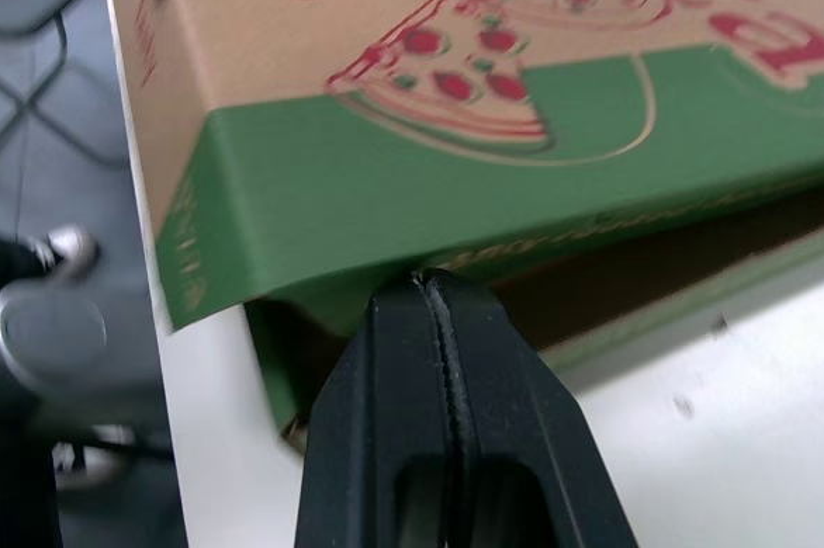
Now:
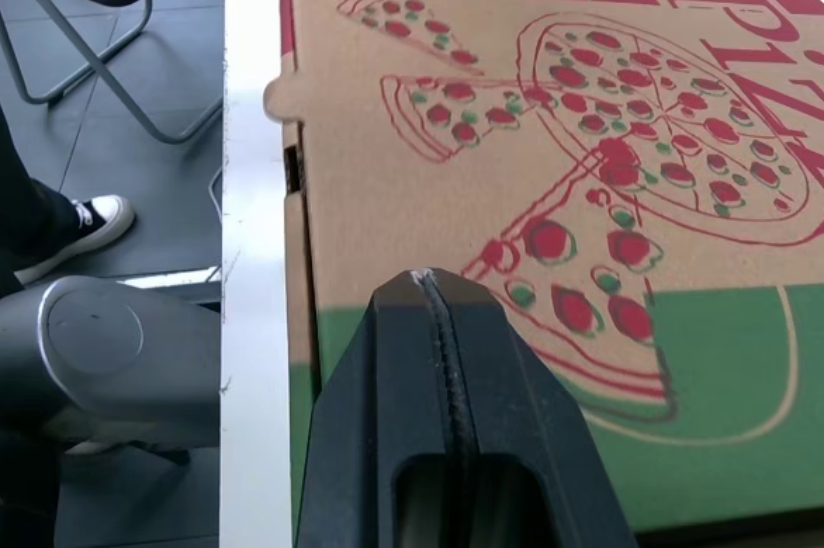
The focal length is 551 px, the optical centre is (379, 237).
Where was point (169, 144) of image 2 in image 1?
[115, 168]
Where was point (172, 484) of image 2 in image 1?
hidden
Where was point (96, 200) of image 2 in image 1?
[53, 234]
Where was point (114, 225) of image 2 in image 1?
[78, 262]
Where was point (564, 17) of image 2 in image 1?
out of view
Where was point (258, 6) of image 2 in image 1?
out of view
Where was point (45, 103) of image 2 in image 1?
out of view
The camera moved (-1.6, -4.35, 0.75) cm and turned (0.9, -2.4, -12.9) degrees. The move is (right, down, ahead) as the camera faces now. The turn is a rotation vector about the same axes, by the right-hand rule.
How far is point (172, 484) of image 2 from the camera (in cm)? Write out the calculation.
In image 1: hidden, so can't triangulate
Depth ≈ 83.1 cm
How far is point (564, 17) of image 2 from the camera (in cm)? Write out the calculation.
In image 1: out of view, so can't triangulate
Depth ≈ 17.9 cm
